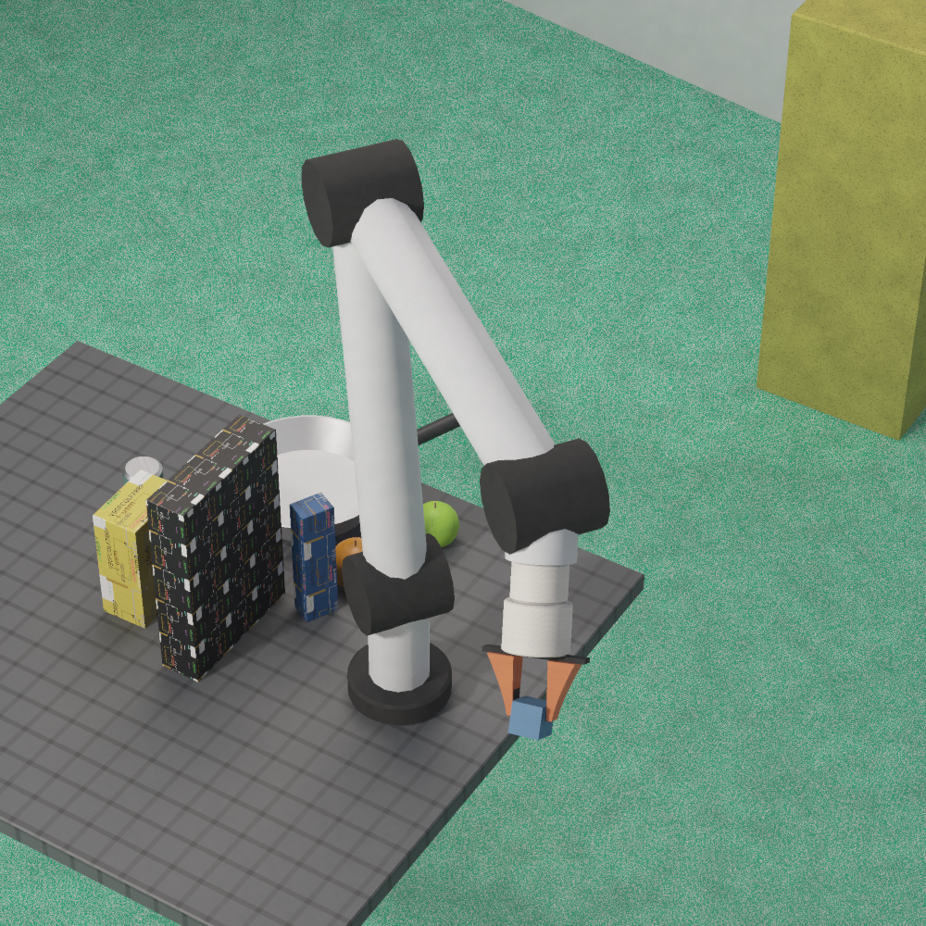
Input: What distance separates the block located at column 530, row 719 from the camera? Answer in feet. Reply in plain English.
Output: Somewhere near 9 feet.
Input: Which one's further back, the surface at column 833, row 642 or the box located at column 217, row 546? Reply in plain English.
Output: The surface at column 833, row 642 is further.
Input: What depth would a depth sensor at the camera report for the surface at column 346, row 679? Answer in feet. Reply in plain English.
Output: Looks like 11 feet.
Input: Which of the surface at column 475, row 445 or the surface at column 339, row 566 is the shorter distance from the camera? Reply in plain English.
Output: Going with the surface at column 475, row 445.
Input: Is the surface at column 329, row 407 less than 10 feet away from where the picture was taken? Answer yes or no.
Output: no
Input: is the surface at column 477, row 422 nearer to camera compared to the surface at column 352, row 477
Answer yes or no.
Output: yes
